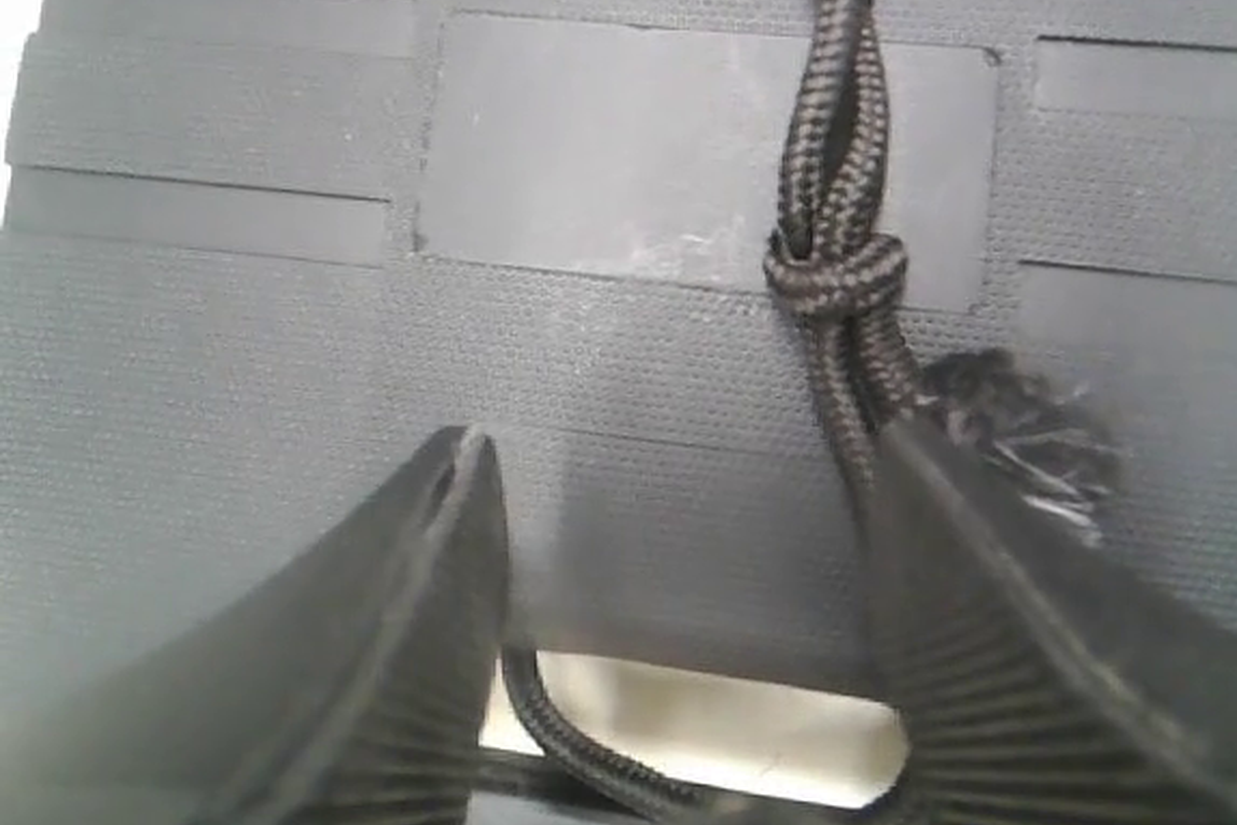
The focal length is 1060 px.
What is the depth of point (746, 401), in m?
0.172
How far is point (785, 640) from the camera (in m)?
0.167
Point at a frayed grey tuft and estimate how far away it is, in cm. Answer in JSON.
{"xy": [1024, 440], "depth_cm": 16.3}
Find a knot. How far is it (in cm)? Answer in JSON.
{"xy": [839, 270], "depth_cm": 16.6}
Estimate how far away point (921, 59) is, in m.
0.175
